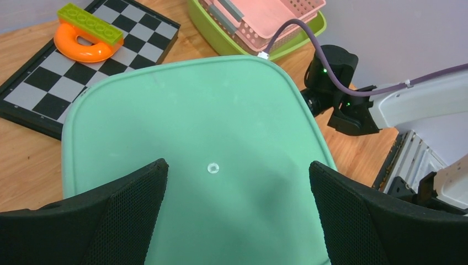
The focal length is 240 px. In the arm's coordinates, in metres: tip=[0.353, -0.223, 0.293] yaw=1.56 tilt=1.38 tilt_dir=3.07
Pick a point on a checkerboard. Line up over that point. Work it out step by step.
Checkerboard: at (40, 92)
Where the gripper would land: (227, 174)
Error right in the image ≈ -0.234 m
Error up in the image ≈ 0.161 m
Image right, in the arm's axes = (cos(yaw), sin(yaw)) = (cos(1.56), sin(1.56)) = (0.011, 1.000)
Image up, in the arm's axes = (-sin(yaw), cos(yaw)) = (-1.000, 0.011)
Move = error right × image right + error up × image up = -0.234 × (0.011, 1.000) + 0.161 × (-1.000, 0.011) = (-0.164, -0.232) m
Goal = tip + move = (0.353, -0.223) + (-0.164, -0.232) = (0.189, -0.455) m
Distance to move = √((-0.164)² + (-0.232)²) = 0.284 m
Lined up before moving (within 0.02 m)? 0.284 ≥ 0.02, so no
